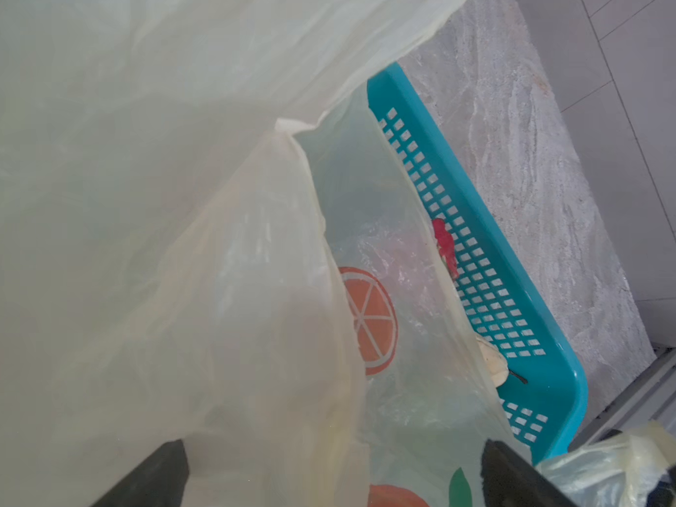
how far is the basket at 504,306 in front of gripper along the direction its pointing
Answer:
20.6 cm
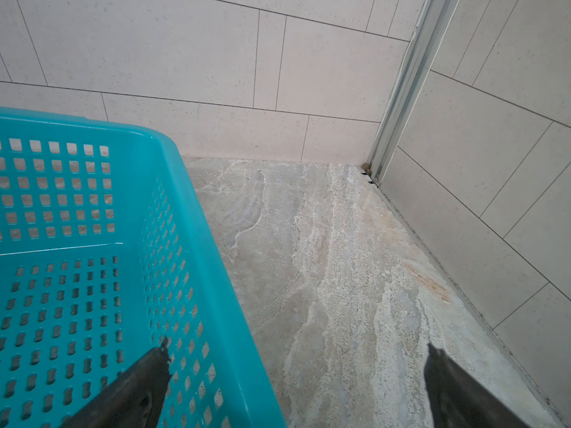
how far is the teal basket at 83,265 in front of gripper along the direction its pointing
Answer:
11.5 cm
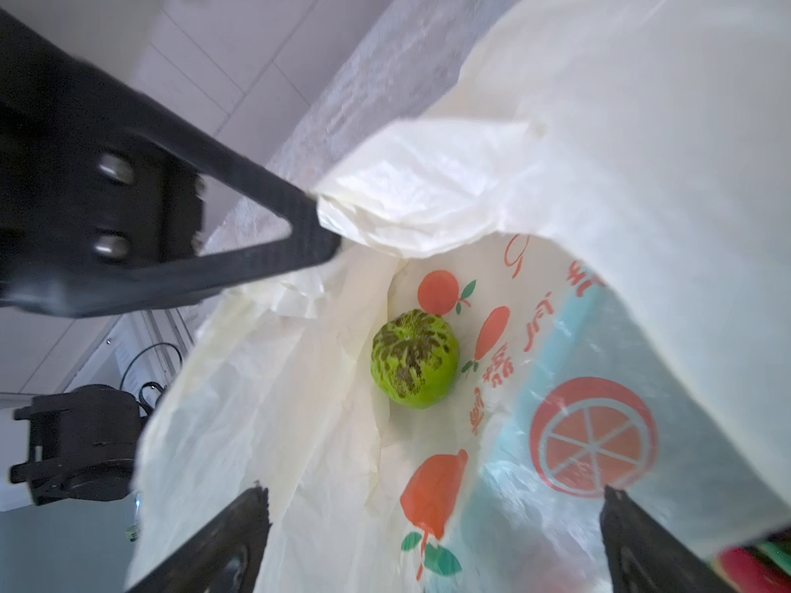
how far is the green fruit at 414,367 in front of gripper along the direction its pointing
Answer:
12.3 cm
